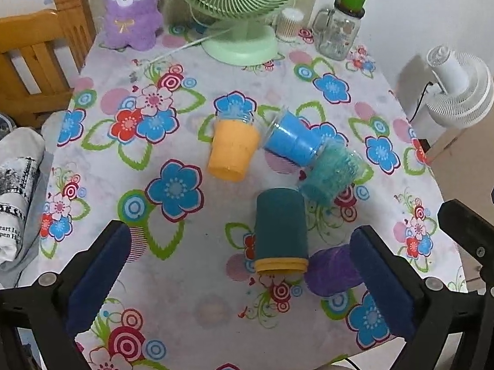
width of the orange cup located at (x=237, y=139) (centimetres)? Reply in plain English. A grasp on the orange cup located at (x=237, y=139) requires a jaw opening of about 5.9 centimetres.
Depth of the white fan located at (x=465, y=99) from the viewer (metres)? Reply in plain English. Measured from the camera, the white fan located at (x=465, y=99) is 0.613 metres away.
